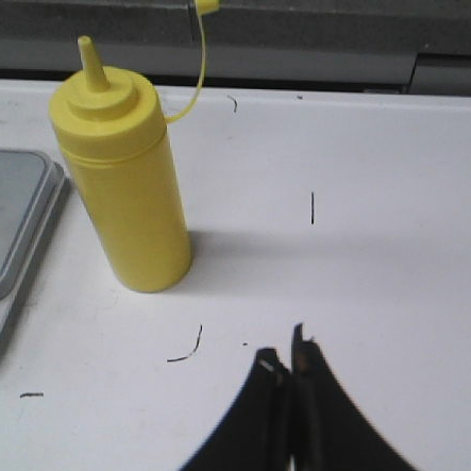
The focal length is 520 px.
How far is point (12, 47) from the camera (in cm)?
53.4
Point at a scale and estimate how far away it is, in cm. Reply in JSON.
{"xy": [0, 194], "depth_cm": 41.5}
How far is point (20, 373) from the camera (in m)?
0.37
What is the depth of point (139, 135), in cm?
28.8
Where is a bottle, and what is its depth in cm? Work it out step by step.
Pixel: (108, 124)
Edge pixels: (74, 178), (169, 148)
Size in pixels = √((169 - 74)² + (178 - 148)²) = 100 px
Real size ≈ 5.8 cm
Depth = focal length · real size / size in pixels = 520 · 5.8 / 100 = 30.2 cm
